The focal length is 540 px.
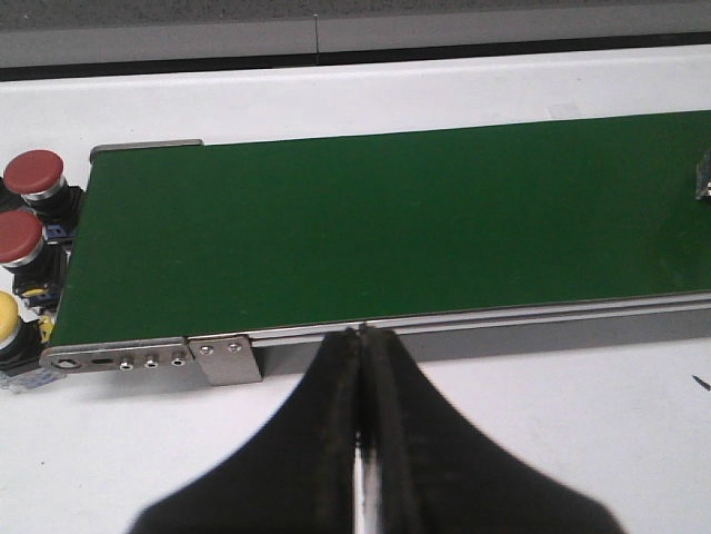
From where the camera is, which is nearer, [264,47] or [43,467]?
[43,467]

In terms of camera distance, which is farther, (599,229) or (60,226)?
(60,226)

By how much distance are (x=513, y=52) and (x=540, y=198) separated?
0.851 ft

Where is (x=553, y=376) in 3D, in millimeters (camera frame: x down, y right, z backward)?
(90, 133, -368)

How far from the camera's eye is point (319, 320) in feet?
1.02

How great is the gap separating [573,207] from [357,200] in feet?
0.47

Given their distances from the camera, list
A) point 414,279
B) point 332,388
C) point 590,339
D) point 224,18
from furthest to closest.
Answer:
point 224,18, point 590,339, point 414,279, point 332,388

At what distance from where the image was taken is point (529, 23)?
1.755 ft

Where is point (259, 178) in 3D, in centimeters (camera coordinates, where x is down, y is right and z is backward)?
(-4.4, -6.6, -37.3)

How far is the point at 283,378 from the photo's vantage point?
36.6 cm

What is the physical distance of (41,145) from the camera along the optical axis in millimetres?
479

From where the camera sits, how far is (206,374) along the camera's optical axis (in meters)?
0.34

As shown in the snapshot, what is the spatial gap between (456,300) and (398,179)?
0.10 meters

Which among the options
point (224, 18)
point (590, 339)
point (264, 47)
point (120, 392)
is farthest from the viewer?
point (264, 47)

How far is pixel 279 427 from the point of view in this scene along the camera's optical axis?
0.08 m

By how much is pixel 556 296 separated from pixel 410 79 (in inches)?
11.52

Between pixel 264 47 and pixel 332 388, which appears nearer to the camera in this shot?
pixel 332 388

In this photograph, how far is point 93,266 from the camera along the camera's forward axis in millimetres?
332

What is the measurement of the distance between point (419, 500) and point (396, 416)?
1.8cm

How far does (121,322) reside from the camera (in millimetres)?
311

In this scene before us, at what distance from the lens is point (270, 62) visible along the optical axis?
1.785 ft

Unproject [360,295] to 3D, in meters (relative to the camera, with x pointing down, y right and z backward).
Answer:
(0.031, 0.002, -0.322)

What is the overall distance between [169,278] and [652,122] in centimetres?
35.5
